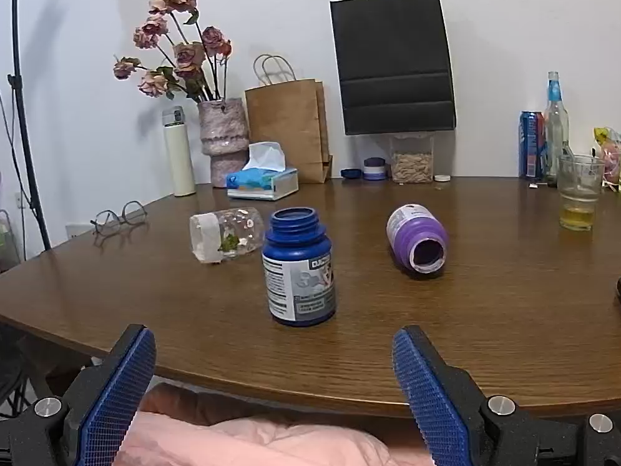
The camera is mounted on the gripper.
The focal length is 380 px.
If the photo were rotated a quarter turn clockwise, would the purple container at (417, 242) end up nearer the bottom or top? Answer in JSON.
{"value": "bottom"}
If the image were rotated by four quarter turns, would the purple container at (417, 242) sit on the right or left? Answer in JSON.
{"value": "right"}
